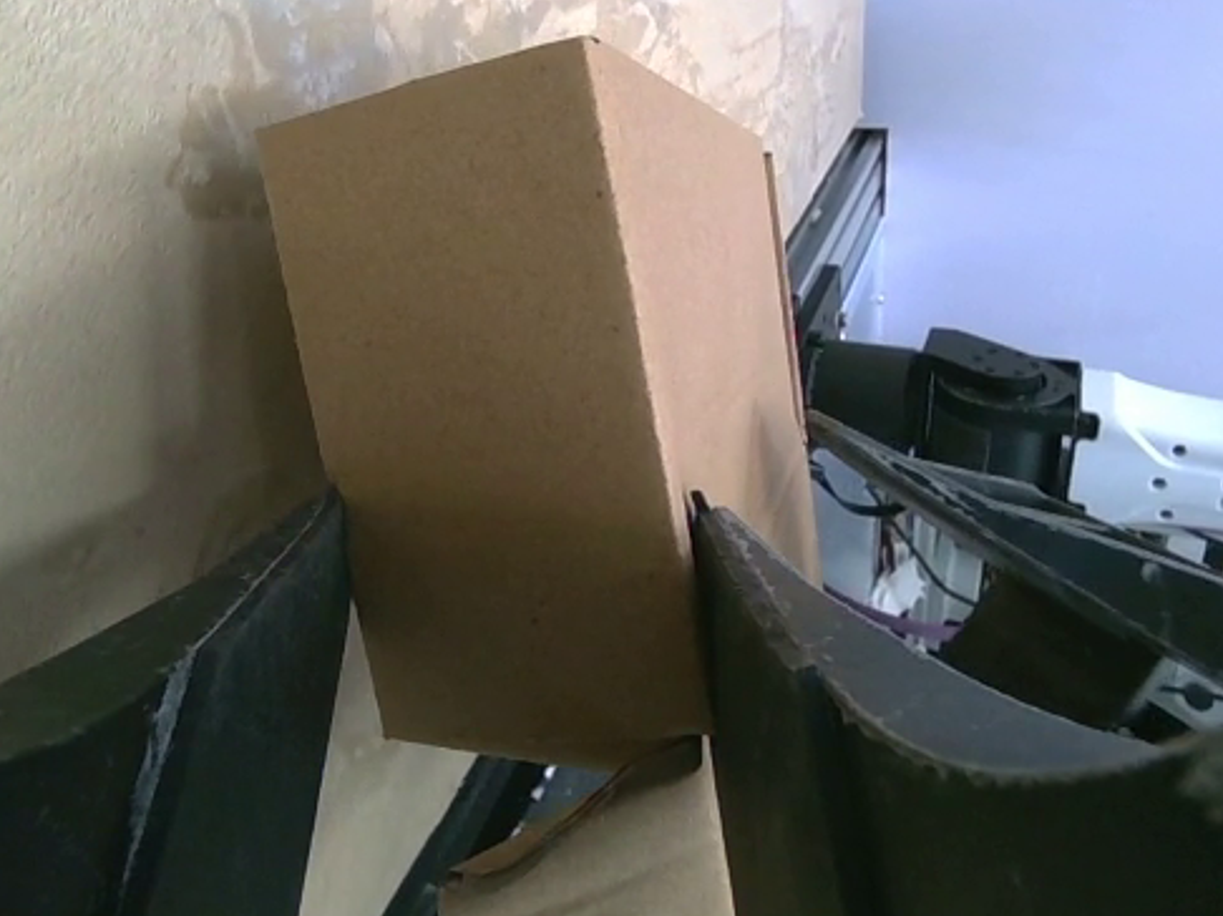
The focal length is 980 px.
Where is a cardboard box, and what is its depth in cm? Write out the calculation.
Location: (529, 237)
Endpoints: (491, 62), (637, 754)
Apparent size = sqrt((637 - 491)^2 + (754 - 62)^2) = 707 px
True size: about 9.4 cm
Distance from the camera = focal length * true size / apparent size = 980 * 9.4 / 707 = 13.0 cm
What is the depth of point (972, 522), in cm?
21.0
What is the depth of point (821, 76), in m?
0.568
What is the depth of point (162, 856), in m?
0.077
